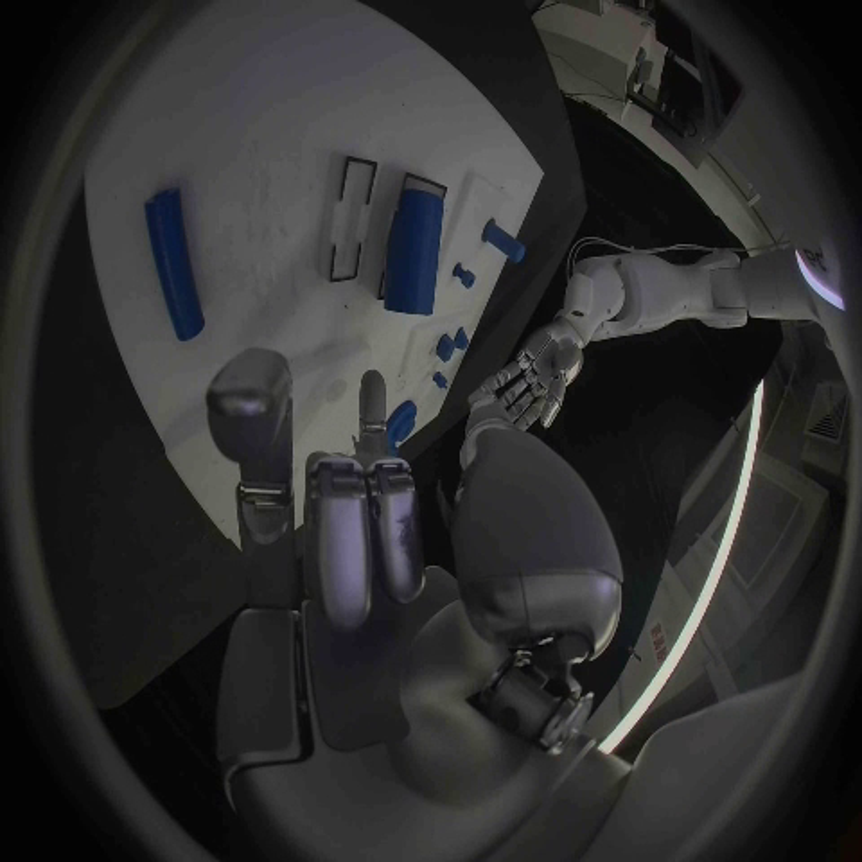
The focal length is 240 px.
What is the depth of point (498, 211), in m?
0.201
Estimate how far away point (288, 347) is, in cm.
13.8
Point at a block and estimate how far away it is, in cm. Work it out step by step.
Pixel: (415, 250)
Endpoints: (405, 313), (420, 177)
Span in pixels = √((420 − 405)² + (313 − 177)²) = 137 px
Physical span ≈ 6.9 cm
Depth = focal length × physical span ÷ span in pixels = 240 × 6.9 ÷ 137 = 12.1 cm
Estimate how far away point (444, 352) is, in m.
0.284
